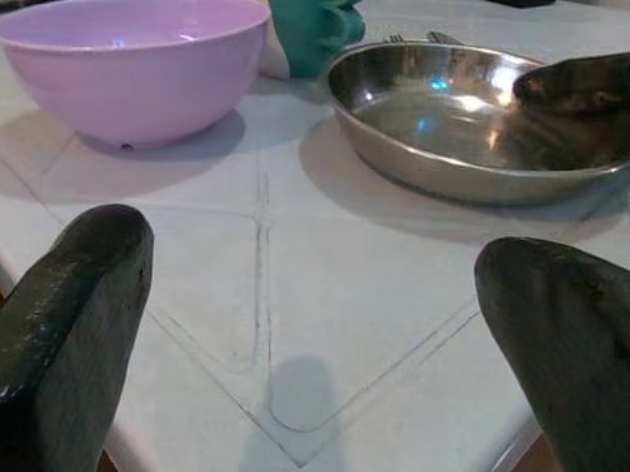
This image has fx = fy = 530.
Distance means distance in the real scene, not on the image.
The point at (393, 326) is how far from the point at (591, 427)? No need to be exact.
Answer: 0.11 m
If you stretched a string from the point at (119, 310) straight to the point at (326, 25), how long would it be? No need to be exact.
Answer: 0.31 m
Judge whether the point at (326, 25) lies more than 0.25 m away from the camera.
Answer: Yes
